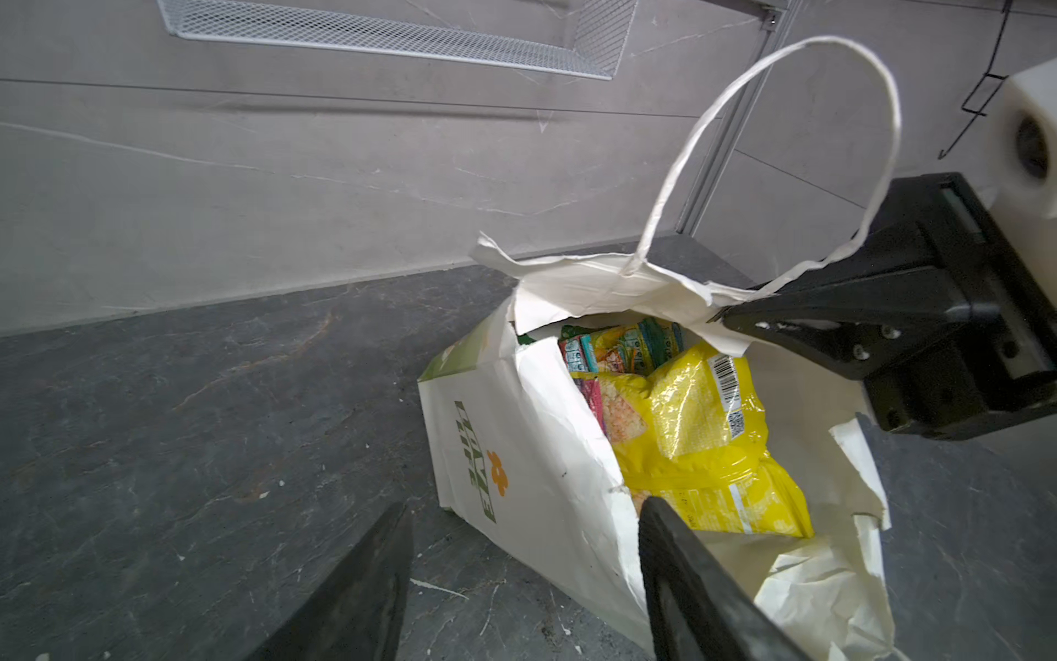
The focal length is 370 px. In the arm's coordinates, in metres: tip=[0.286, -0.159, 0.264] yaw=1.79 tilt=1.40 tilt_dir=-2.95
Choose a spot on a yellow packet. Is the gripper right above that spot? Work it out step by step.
Yellow packet: pixel (703, 435)
Going straight down, the gripper lands: below the image
Error right in the image ≈ 0.121 m
Error up in the image ≈ 0.092 m
Image right, in the arm's axes = (cos(yaw), sin(yaw)) = (cos(1.79), sin(1.79)) = (-0.217, 0.976)
Image up, in the arm's axes = (-sin(yaw), cos(yaw)) = (-0.976, -0.217)
Move = error right · image right + error up · image up = 0.121 · (-0.217, 0.976) + 0.092 · (-0.976, -0.217) = (-0.116, 0.098) m
New position = tip + move = (0.286, -0.159) + (-0.116, 0.098) = (0.170, -0.061) m
Distance to move = √((-0.116)² + 0.098²) = 0.152 m
Lined up (within 0.02 m)? 0.152 ≥ 0.02, so no
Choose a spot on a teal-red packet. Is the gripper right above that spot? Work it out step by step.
Teal-red packet: pixel (576, 354)
Going straight down, the gripper lands: below the image
Error right in the image ≈ 0.055 m
Error up in the image ≈ 0.168 m
Image right, in the arm's axes = (cos(yaw), sin(yaw)) = (cos(1.79), sin(1.79)) = (-0.217, 0.976)
Image up, in the arm's axes = (-sin(yaw), cos(yaw)) = (-0.976, -0.217)
Move = error right · image right + error up · image up = 0.055 · (-0.217, 0.976) + 0.168 · (-0.976, -0.217) = (-0.176, 0.017) m
New position = tip + move = (0.286, -0.159) + (-0.176, 0.017) = (0.110, -0.142) m
Distance to move = √((-0.176)² + 0.017²) = 0.177 m
Lined up (within 0.02 m)? 0.177 ≥ 0.02, so no
